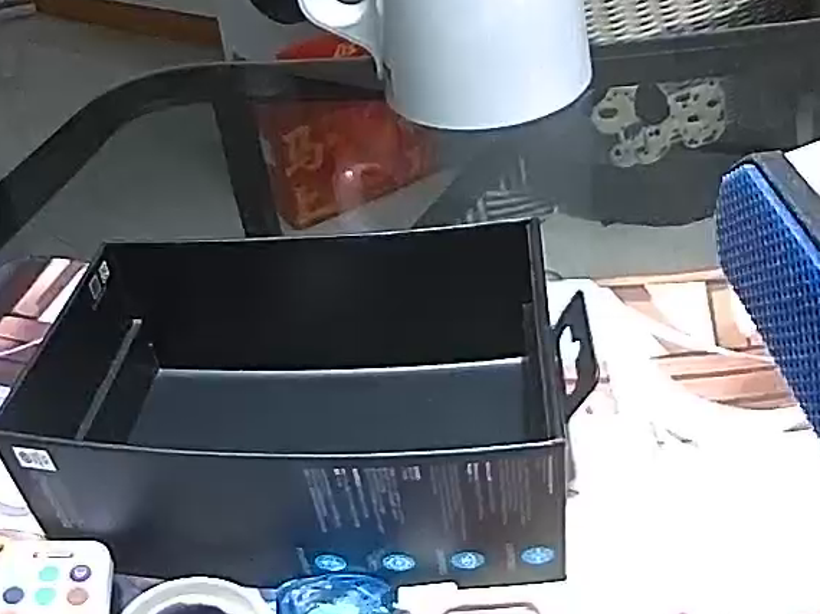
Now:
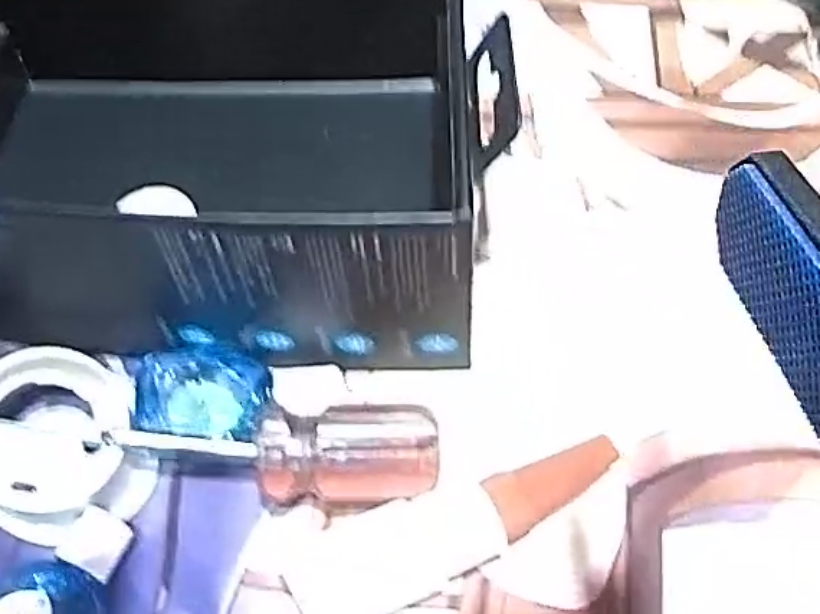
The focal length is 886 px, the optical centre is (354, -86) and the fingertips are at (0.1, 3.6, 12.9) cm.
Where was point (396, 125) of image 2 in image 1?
[490, 385]
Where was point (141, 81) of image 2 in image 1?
[255, 368]
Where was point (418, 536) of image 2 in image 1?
out of view
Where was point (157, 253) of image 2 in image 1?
[303, 487]
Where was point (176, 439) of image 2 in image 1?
out of view
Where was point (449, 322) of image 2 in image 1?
[547, 535]
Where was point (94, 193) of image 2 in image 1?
[229, 446]
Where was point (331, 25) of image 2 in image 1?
[428, 312]
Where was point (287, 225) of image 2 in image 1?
[408, 458]
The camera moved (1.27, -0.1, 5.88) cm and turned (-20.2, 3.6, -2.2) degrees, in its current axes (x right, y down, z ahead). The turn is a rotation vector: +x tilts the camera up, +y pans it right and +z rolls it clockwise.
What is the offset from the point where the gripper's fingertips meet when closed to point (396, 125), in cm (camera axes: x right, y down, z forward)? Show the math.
Match in image 1: (490, 385)
Lens distortion: too large to triangulate
Depth by eye ≈ 29.4 cm
Right of the camera ≈ 1.4 cm
Down from the camera ≈ 7.2 cm
Offset = (right, down, depth) − fingertips = (1.4, 7.2, 29.4) − (0.1, 3.6, 12.9) = (1.3, 3.6, 16.5) cm
Between the fingers? no
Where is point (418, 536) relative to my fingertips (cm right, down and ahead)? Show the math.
Match in image 1: out of view, so can't triangulate
Depth by eye ≈ 17.8 cm
Right of the camera ≈ 1.6 cm
Down from the camera ≈ 15.3 cm
Offset = (right, down, depth) − fingertips = (1.6, 15.3, 17.8) − (0.1, 3.6, 12.9) = (1.5, 11.7, 4.9) cm
Between the fingers? no
